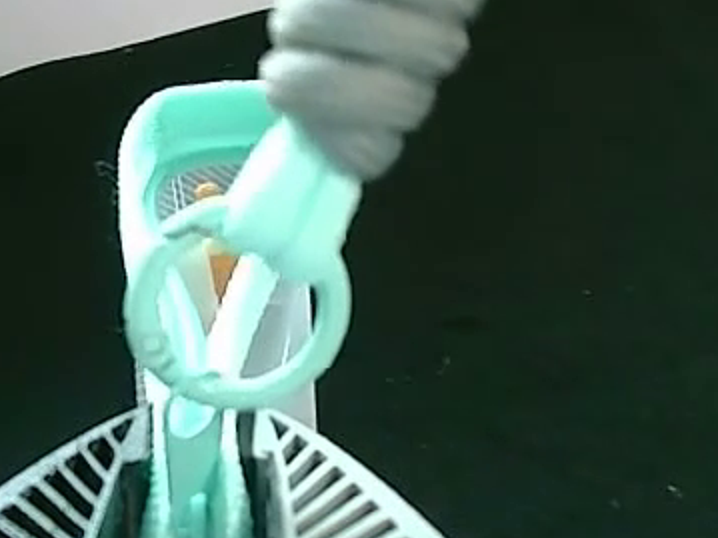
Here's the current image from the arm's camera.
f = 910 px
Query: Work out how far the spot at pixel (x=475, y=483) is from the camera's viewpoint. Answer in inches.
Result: 13.4
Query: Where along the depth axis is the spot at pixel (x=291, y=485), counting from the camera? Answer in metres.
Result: 0.113
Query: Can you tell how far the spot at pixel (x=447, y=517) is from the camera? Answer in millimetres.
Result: 332
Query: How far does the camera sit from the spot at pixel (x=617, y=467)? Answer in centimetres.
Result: 34.7
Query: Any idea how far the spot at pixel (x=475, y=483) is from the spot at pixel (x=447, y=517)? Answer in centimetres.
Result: 1.7
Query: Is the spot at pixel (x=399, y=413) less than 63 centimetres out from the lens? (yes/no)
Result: yes
